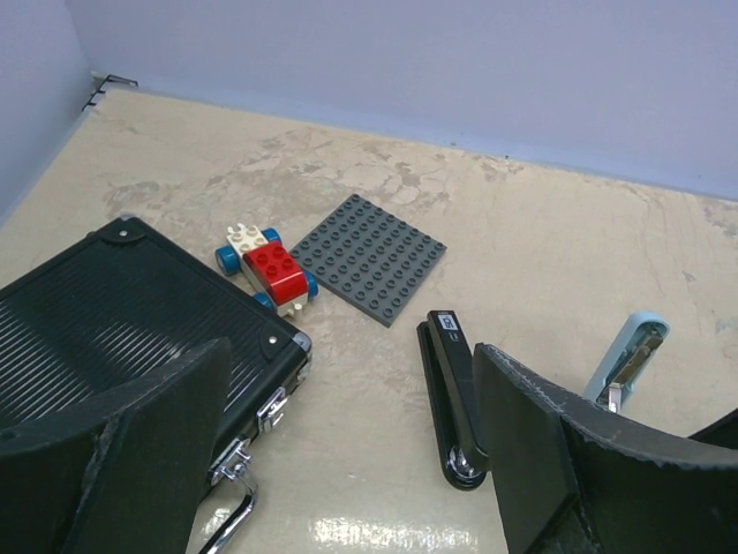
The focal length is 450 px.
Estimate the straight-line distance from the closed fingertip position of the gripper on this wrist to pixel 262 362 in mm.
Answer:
191

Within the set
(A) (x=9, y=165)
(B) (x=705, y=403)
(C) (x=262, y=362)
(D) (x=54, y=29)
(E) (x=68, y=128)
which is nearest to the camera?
(C) (x=262, y=362)

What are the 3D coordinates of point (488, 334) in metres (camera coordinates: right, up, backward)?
(0.112, -0.054, -0.452)

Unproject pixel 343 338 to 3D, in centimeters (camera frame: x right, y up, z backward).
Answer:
(-3.1, -5.4, -41.8)

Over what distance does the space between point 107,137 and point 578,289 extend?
57.4 centimetres

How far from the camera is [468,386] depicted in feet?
1.136

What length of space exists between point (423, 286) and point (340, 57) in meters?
0.326

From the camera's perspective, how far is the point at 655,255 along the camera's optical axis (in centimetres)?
57.7

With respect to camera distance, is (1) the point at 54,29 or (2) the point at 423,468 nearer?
(2) the point at 423,468

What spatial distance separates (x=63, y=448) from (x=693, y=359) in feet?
1.882

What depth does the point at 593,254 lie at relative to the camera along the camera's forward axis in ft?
1.822

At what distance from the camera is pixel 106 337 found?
12.21 inches

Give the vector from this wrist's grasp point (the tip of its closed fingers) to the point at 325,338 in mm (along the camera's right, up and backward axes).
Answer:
(-38, -29, -266)

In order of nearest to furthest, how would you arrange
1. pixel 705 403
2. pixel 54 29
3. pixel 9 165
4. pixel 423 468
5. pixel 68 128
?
pixel 423 468
pixel 705 403
pixel 9 165
pixel 54 29
pixel 68 128

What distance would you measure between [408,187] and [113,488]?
517 millimetres

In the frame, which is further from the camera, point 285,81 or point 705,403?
point 285,81

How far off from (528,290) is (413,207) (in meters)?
0.166

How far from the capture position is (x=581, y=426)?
0.082 metres

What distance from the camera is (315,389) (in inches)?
15.09

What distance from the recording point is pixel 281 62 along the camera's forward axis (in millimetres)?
585

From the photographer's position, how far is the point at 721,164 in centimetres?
67.5

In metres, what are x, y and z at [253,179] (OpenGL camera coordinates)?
(-0.144, 0.118, -0.523)

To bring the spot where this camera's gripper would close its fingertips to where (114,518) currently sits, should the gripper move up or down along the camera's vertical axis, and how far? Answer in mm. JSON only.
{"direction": "down", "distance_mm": 19}

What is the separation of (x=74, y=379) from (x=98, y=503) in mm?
260

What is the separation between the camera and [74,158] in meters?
0.490

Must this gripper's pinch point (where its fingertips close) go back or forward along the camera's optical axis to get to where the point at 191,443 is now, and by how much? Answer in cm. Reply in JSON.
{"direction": "back", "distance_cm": 3.2}

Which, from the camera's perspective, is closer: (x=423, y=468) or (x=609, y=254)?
(x=423, y=468)
